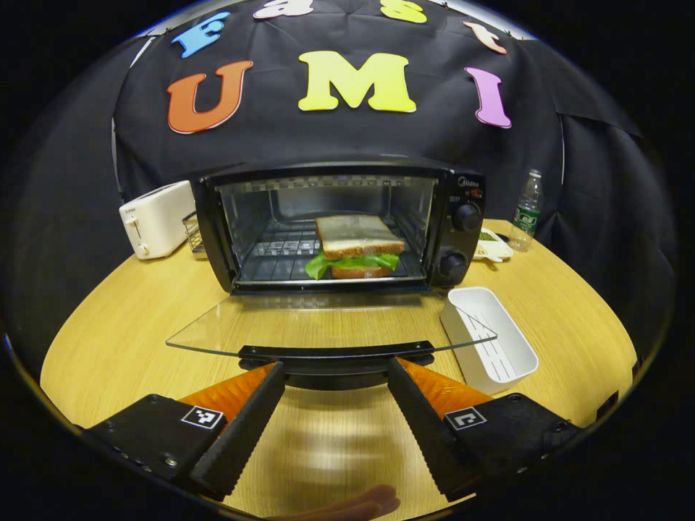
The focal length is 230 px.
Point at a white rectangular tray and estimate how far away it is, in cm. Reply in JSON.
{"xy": [496, 360], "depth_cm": 20.2}
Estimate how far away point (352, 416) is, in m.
0.172
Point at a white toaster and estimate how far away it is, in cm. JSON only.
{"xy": [152, 214], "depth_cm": 36.2}
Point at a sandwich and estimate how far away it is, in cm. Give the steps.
Location: (361, 247)
Edge pixels: (321, 247), (404, 245)
Size in the image = √((404 − 321)² + (247 − 245)²) = 83 px
Physical size ≈ 10.5 cm
Depth = focal length × physical size / size in the image = 230 × 10.5 / 83 = 29.1 cm
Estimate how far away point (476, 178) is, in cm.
21.3
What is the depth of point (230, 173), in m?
0.209
